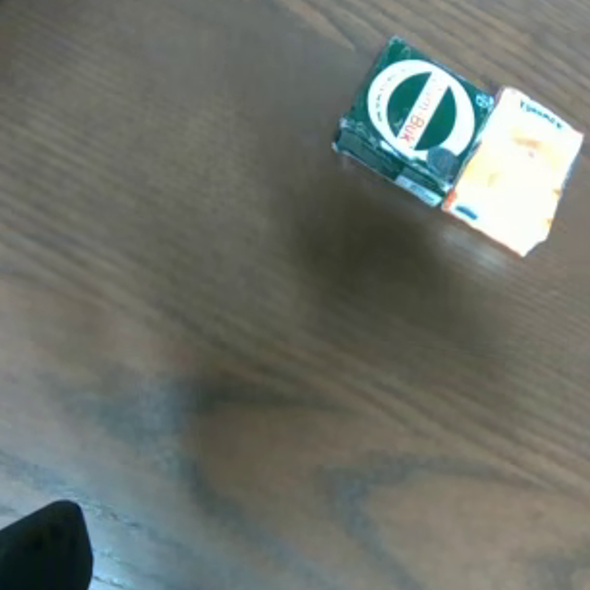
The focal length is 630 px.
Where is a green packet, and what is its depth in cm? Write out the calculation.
Pixel: (413, 118)
Endpoints: (361, 89), (469, 155)
Size in pixels = sqrt((469 - 361)**2 + (155 - 89)**2) = 127 px
Physical size ~ 6.2 cm
Depth = focal length * physical size / size in pixels = 630 * 6.2 / 127 = 30.8 cm
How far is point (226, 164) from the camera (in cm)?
29.9
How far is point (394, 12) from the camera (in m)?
0.350
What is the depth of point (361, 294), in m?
0.303
